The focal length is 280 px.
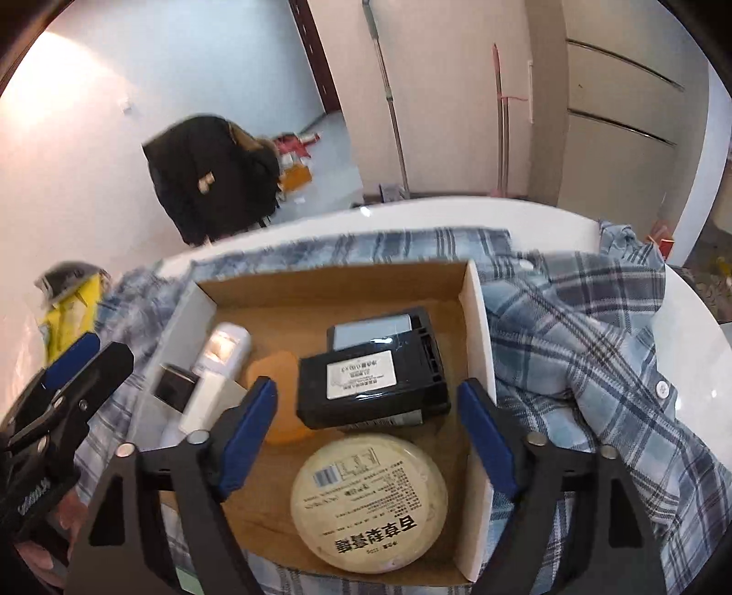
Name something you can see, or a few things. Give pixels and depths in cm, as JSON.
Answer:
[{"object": "black rectangular battery pack", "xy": [373, 386], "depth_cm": 12.0}, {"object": "white table", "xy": [411, 213], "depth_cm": 28.8}, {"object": "shallow open box", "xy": [476, 320], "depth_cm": 15.2}, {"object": "round cream tin", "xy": [368, 503], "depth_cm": 9.7}, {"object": "rumpled blue plaid shirt", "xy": [594, 348], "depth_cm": 12.8}]

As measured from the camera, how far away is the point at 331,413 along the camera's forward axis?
0.120 meters

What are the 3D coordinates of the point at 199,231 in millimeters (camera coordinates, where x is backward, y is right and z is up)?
(-1258, -868, 391)

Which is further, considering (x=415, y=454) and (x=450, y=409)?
(x=450, y=409)

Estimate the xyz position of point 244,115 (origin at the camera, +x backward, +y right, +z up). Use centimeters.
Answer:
(-203.5, -113.2, 180.5)

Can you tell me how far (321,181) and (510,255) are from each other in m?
2.076

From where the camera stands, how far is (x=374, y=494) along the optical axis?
99mm

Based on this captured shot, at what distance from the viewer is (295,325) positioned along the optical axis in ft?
0.719

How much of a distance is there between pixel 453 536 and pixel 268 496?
116mm

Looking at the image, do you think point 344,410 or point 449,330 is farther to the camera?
point 449,330

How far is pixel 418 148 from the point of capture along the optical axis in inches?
48.76

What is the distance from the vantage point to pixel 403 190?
143.8cm

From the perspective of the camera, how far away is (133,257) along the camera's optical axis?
1.300m

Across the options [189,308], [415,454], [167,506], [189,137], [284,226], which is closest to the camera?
[415,454]

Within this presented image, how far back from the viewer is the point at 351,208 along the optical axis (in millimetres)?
1652

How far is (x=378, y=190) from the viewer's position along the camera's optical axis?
1.532 metres

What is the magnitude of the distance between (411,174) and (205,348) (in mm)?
1434

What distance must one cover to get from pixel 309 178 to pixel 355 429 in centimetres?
220.2
